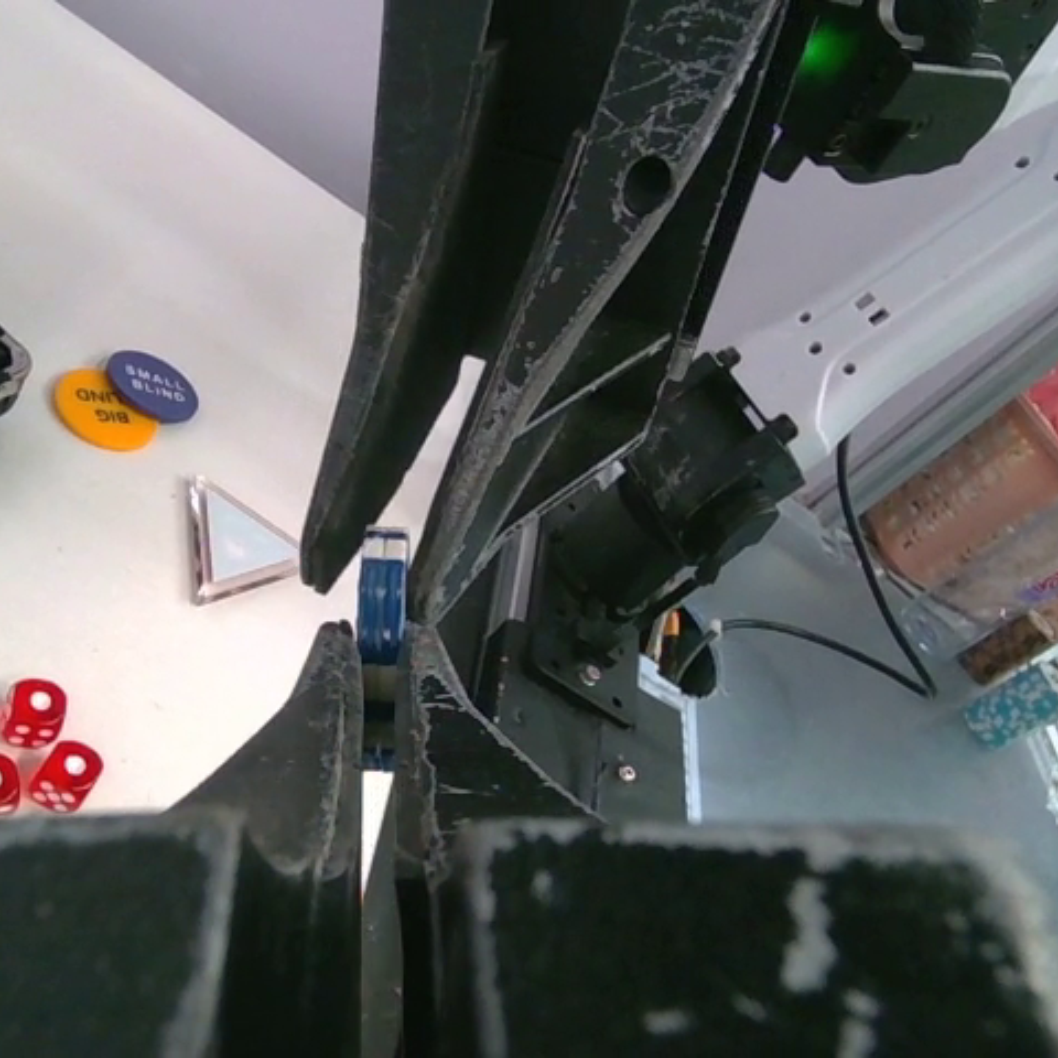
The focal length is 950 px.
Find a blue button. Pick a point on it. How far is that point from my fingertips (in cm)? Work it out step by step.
Where the fingertips would meet: pixel (385, 646), depth ≈ 14.9 cm
Blue button: pixel (153, 386), depth ≈ 46.0 cm
Ahead = object depth - fingertip depth = 46.0 - 14.9 = 31.1 cm
Right of the fingertips ≈ -11.6 cm
Down from the fingertips ≈ -8.9 cm
Straight-line distance = √(ahead² + right² + down²) = √(31.1² + (-11.6)² + (-8.9)²) = 34.4 cm
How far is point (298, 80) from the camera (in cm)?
71.7
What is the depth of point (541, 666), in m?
0.479
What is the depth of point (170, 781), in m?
0.341
